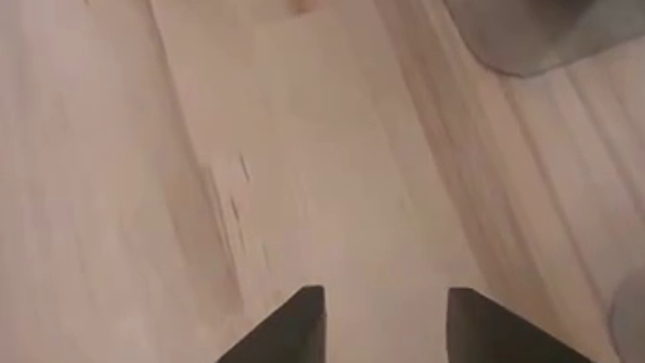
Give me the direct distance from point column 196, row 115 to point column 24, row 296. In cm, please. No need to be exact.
12 cm
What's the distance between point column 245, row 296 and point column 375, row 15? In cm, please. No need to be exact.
16 cm
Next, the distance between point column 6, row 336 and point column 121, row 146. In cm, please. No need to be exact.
10 cm
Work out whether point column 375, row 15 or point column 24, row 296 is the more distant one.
Point column 375, row 15
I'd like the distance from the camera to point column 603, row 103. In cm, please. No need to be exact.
31 cm
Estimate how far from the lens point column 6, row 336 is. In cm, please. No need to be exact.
27 cm
